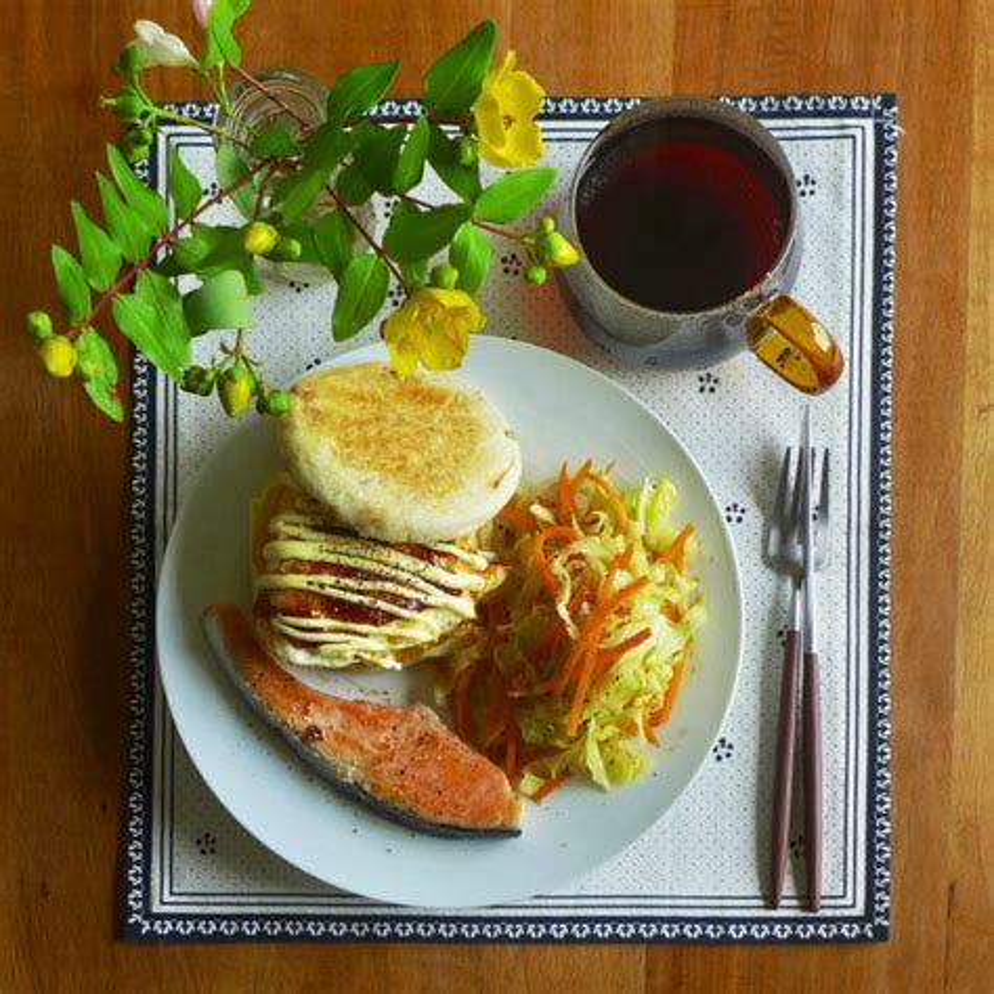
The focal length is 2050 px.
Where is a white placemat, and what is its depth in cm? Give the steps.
Pixel: (739, 466)
Edges: (154, 938), (896, 126)
Size in pixels = √((896 - 154)² + (938 - 126)²) = 1100 px
Physical size ≈ 45.8 cm
Depth = focal length × physical size / size in pixels = 2050 × 45.8 / 1100 = 85.4 cm
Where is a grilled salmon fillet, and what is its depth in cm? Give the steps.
Pixel: (372, 743)
Edges: (204, 630), (519, 831)
Size in pixels = √((519 - 204)² + (831 - 630)²) = 374 px
Physical size ≈ 15.0 cm
Depth = focal length × physical size / size in pixels = 2050 × 15.0 / 374 = 82.2 cm
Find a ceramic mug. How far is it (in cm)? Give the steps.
Pixel: (693, 244)
Edges: (615, 118), (808, 393)
Size in pixels = √((808 - 615)² + (393 - 118)²) = 336 px
Physical size ≈ 12.8 cm
Depth = focal length × physical size / size in pixels = 2050 × 12.8 / 336 = 78.1 cm
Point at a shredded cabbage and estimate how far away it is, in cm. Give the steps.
Pixel: (579, 632)
Edges: (529, 795), (646, 481)
Size in pixels = √((646 - 529)² + (795 - 481)²) = 335 px
Physical size ≈ 13.3 cm
Depth = focal length × physical size / size in pixels = 2050 × 13.3 / 335 = 81.4 cm
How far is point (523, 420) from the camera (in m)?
0.831
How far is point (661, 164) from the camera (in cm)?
78.6
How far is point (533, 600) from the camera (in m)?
0.815
